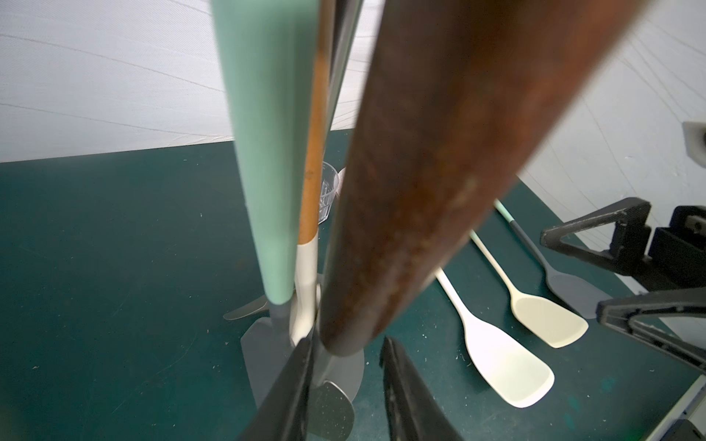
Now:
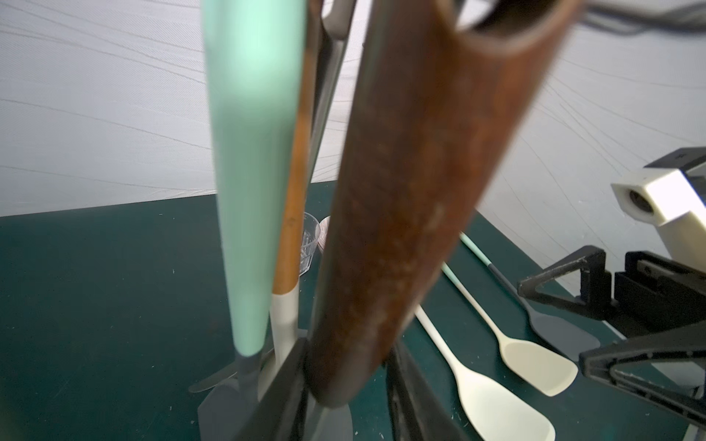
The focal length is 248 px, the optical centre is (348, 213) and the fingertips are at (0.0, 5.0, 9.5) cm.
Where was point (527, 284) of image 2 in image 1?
[551, 234]
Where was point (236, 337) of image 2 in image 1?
[266, 285]
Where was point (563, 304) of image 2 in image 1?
[588, 256]
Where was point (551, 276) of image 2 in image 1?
[580, 227]
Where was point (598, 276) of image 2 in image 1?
[634, 231]
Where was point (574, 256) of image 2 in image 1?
[612, 208]
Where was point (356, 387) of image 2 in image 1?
[362, 344]
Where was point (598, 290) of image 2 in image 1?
[631, 245]
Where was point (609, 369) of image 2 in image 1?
[629, 319]
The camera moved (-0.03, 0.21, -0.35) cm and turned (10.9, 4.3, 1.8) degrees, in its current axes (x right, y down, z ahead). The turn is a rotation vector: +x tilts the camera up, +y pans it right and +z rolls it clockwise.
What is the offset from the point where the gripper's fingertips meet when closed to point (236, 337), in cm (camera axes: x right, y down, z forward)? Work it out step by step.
Same point in image 1: (266, 285)
Lens distortion: small
Without the rotation = (266, 285) rotated by (-10.9, -4.3, -1.8) degrees = (240, 346)
Parallax in y = 346 − 337 = 9 px, too small to triangulate
Depth ≈ 10.1 cm
Right of the camera ≈ -4.6 cm
Down from the camera ≈ 4.8 cm
Offset = (right, down, depth) − fingertips = (-4.6, 4.8, 10.1) − (0.0, 5.0, 9.5) = (-4.6, -0.2, 0.6) cm
Between the fingers? maybe
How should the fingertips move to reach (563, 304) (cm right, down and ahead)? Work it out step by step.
Same point in image 1: (588, 256)
Lens distortion: small
Without the rotation = (588, 256) rotated by (-10.9, -4.3, -1.8) degrees = (566, 295)
Parallax in y = 295 − 304 = -9 px, too small to triangulate
Depth ≈ 23.3 cm
Right of the camera ≈ 20.3 cm
Down from the camera ≈ 8.1 cm
Offset = (right, down, depth) − fingertips = (20.3, 8.1, 23.3) − (0.0, 5.0, 9.5) = (20.3, 3.1, 13.8) cm
Between the fingers? no
